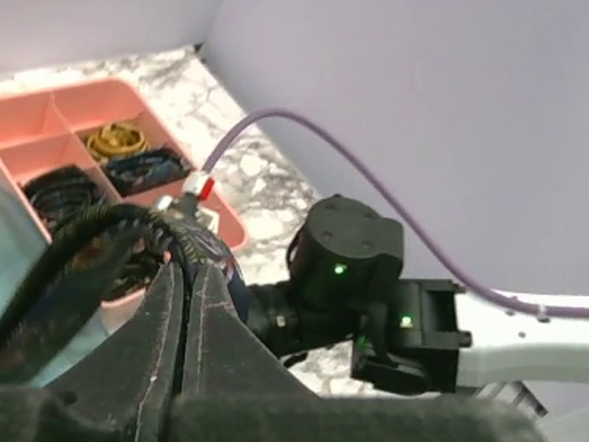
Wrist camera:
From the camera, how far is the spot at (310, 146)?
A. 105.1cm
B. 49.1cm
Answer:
A
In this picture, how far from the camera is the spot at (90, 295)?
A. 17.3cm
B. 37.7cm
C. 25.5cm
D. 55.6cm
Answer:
A
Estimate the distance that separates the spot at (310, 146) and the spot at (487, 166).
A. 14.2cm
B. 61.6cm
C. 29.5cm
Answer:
C
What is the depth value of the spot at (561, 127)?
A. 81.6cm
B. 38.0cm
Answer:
A
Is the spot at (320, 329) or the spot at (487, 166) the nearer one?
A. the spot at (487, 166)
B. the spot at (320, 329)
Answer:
B
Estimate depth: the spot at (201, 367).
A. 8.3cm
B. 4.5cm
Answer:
A
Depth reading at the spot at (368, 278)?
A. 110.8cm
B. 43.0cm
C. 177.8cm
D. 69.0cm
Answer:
B
